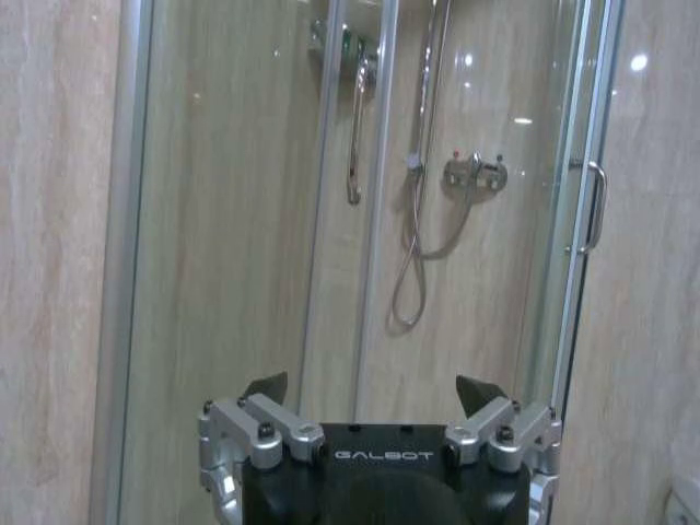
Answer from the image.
- distance between pixel (573,491) and pixel (263,289) (millimetres): 1101
- pixel (642,127)–pixel (493,331) distance (millimetres): 632
- pixel (76,371)–pixel (48,25) distance (millimetres): 404
- sensor-to-pixel (642,127) distance (millimetres): 1067
- depth reading for pixel (76,371) (millimetres): 603
- pixel (493,331) compared to pixel (48,25), nearer: pixel (48,25)
- farther one between pixel (263,289) and pixel (668,148): pixel (668,148)
- sensor-to-pixel (573,491) distance (millimetres): 1101
